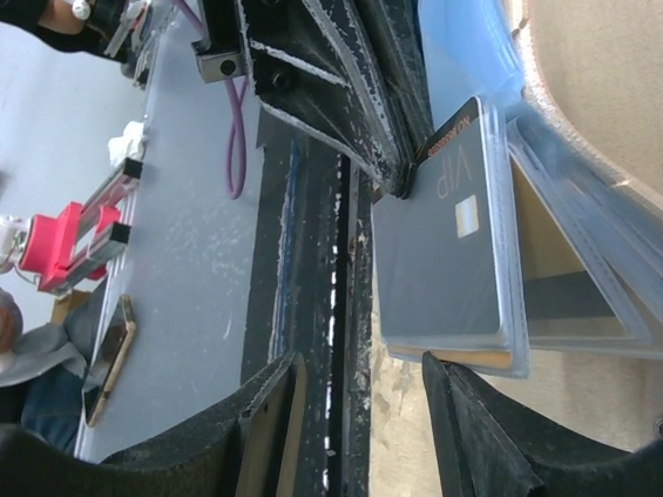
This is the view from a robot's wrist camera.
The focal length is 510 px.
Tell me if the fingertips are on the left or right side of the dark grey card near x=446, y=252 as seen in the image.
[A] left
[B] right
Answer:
A
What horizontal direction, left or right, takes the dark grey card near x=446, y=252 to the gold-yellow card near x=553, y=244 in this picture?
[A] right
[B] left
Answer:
A
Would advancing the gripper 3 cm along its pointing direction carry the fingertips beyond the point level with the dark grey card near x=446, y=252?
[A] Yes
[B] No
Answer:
A
